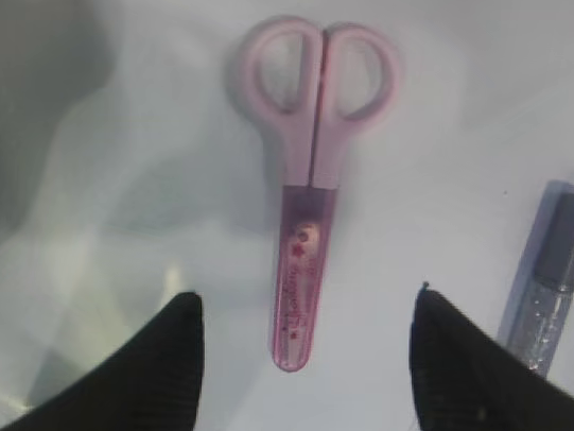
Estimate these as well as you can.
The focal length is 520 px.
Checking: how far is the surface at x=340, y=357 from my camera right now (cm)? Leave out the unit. 19.8
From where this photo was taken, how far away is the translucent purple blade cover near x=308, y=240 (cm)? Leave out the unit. 18.4
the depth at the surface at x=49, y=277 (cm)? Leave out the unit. 19.2
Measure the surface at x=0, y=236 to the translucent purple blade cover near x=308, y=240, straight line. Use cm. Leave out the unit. 10.9
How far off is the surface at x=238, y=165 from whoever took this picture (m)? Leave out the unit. 0.181
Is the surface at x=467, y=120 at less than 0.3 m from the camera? yes
